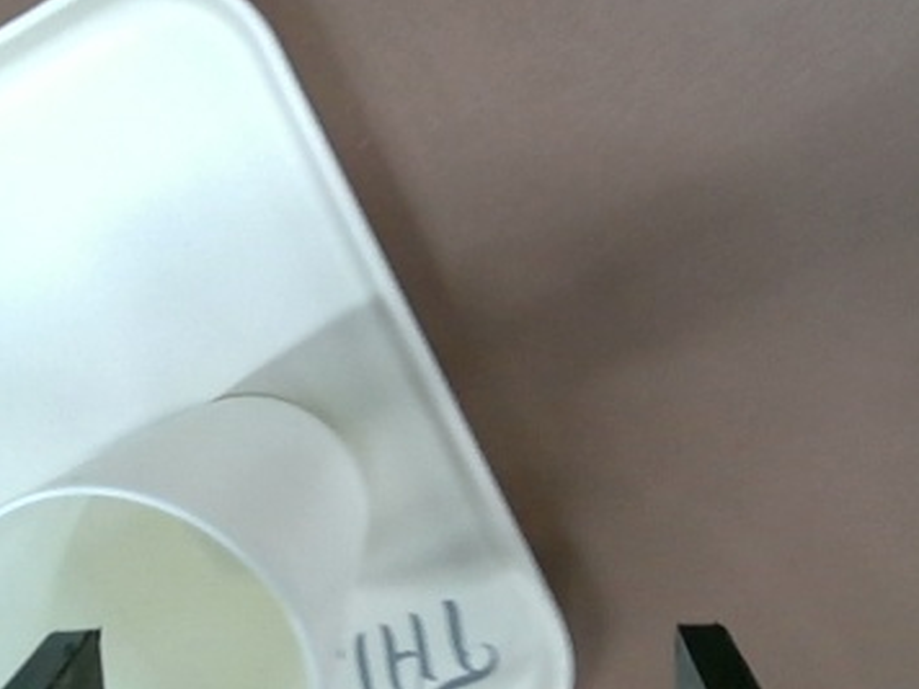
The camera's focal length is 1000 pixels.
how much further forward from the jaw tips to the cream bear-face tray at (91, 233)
3.9 in or so.
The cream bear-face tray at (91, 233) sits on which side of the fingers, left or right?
Looks like left.
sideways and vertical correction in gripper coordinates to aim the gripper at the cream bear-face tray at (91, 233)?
Move the gripper 3.2 in left and 2.4 in up.
